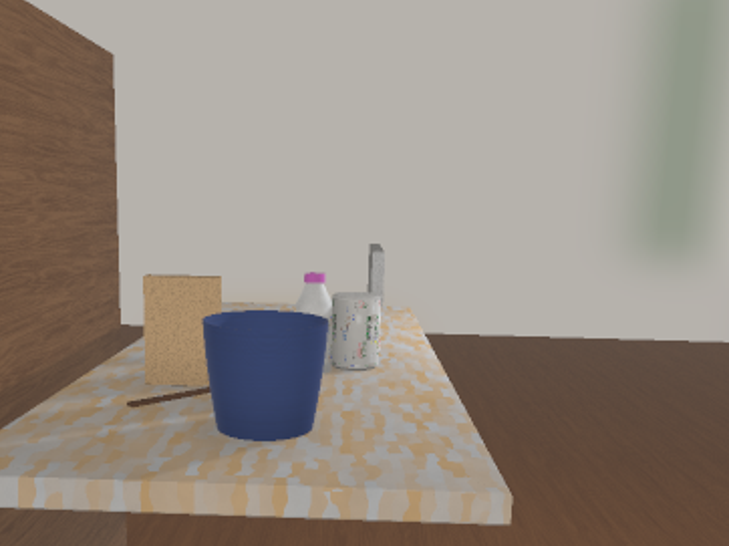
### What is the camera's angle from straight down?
85 deg

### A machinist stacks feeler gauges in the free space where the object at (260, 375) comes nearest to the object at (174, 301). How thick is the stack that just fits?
11.8 centimeters

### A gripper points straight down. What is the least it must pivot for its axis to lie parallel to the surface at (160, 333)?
0 deg

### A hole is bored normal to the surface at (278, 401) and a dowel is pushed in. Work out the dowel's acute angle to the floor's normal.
82 deg

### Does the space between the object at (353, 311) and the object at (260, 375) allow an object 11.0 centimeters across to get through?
Yes

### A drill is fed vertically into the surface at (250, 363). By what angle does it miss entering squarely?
84 deg

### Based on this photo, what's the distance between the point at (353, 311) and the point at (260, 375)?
36.0 centimeters

